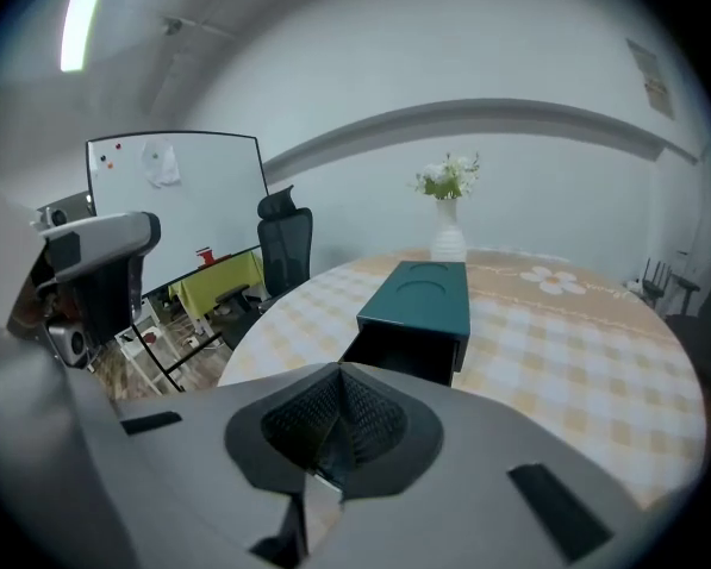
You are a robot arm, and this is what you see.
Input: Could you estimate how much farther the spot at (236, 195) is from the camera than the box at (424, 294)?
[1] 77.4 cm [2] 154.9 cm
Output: 1
